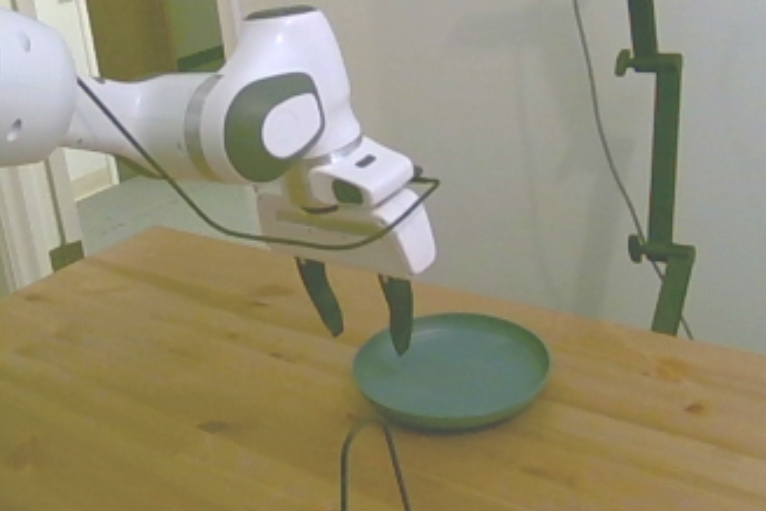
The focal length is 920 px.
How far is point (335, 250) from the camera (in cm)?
87.8
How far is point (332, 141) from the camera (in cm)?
81.9
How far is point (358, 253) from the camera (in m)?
0.85
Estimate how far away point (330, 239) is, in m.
0.88
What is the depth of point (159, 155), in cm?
78.9
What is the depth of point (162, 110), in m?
0.78
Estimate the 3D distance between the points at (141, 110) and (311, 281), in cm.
26.9
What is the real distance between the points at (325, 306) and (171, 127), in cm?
28.4
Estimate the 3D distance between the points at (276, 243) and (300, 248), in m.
0.03
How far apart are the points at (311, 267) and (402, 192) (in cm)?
15.7
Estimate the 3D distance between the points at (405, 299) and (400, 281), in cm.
2.4
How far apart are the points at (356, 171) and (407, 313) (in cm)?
16.4
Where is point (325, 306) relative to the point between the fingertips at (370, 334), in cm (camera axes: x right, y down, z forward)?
-4.4, -2.5, 1.4
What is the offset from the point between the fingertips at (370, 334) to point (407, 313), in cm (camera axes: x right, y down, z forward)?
3.2, -3.1, -4.6
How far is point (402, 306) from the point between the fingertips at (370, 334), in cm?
7.2
